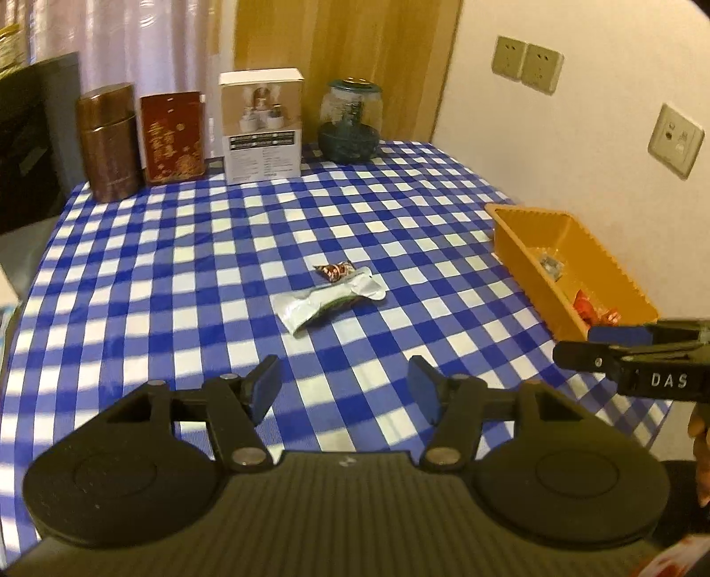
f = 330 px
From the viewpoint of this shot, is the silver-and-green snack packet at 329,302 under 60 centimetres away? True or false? True
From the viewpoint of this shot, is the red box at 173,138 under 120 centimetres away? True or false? True
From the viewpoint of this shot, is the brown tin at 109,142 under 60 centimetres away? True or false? True
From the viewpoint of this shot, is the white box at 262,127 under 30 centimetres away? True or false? False
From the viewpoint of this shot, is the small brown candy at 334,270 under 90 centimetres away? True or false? True
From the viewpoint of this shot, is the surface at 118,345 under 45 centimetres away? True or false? True
